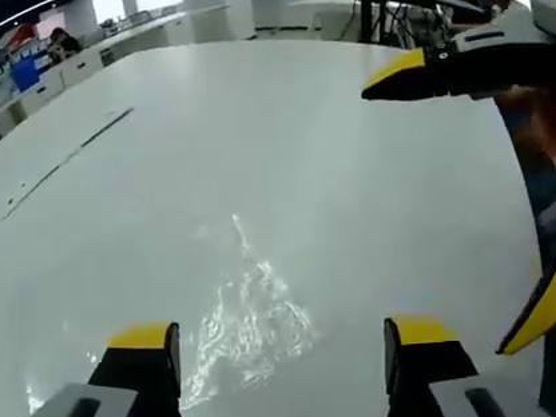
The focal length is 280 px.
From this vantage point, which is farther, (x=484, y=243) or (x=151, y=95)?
(x=151, y=95)

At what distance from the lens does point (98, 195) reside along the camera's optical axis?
26.9 cm

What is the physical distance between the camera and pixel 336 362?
13.8 cm

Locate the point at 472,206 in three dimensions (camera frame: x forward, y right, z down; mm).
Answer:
(202, 167, 1)

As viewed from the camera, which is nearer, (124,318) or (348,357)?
(348,357)

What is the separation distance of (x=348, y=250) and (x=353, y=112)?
20.9 cm

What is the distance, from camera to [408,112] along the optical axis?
32.1 centimetres

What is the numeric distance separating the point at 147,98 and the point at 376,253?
0.489 m

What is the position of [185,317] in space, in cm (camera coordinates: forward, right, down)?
(16.7, -6.0, 7.1)

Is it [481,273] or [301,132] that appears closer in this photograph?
[481,273]

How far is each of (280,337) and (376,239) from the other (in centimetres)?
9.6

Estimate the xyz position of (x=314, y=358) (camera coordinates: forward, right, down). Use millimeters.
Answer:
(142, 20, 85)

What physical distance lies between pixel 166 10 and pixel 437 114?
5.271m

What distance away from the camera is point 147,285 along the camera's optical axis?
18.6 centimetres

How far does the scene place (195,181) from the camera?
0.266m

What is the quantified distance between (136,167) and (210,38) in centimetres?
381.6

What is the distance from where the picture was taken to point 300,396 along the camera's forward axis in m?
0.127

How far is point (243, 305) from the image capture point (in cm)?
17.1

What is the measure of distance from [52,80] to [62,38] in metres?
1.815

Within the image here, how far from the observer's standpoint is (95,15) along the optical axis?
159.20 inches

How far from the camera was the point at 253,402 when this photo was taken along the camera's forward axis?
0.415 ft

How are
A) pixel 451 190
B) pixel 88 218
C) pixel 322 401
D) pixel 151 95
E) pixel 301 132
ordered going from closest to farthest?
pixel 322 401 → pixel 451 190 → pixel 88 218 → pixel 301 132 → pixel 151 95

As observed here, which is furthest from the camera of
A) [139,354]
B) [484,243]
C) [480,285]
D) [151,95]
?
[151,95]
